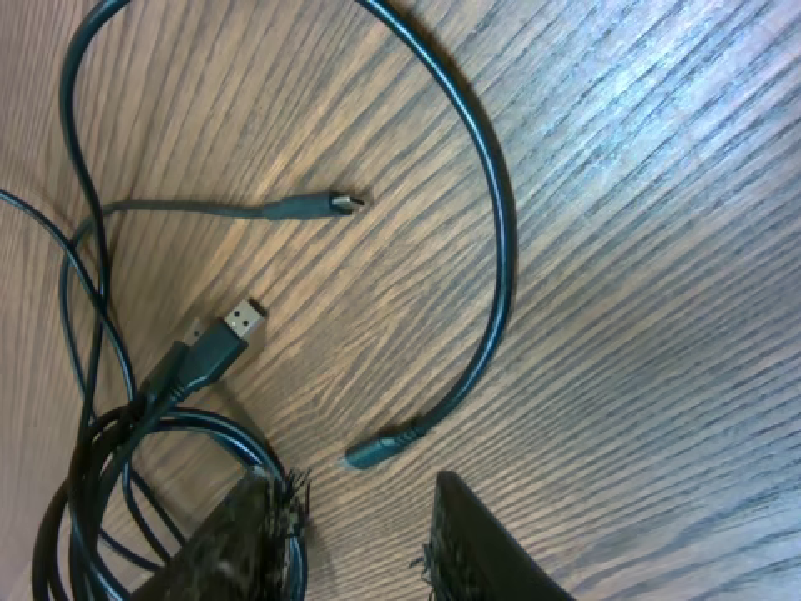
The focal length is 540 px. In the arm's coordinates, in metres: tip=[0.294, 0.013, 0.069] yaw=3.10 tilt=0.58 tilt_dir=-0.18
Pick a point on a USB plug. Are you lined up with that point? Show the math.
USB plug: pixel (229, 326)
Where the gripper would land: (515, 342)
Offset right in the image ≈ -0.114 m
Offset up in the image ≈ -0.021 m, ignoring height (the point only appears above the landing spot because of the viewpoint)
Image right, in the arm's axes = (cos(yaw), sin(yaw)) = (cos(3.10), sin(3.10)) = (-0.999, 0.042)
Image up, in the arm's axes = (-sin(yaw), cos(yaw)) = (-0.042, -0.999)
Move = offset right × image right + offset up × image up = -0.114 × (-0.999, 0.042) + (-0.021) × (-0.042, -0.999) = (0.115, 0.016) m
Goal = tip + move = (0.294, 0.013) + (0.115, 0.016) = (0.409, 0.029) m
Length of the move = √(0.115² + 0.016²) = 0.116 m
Lined up (within 0.02 m)? 0.116 ≥ 0.02, so no
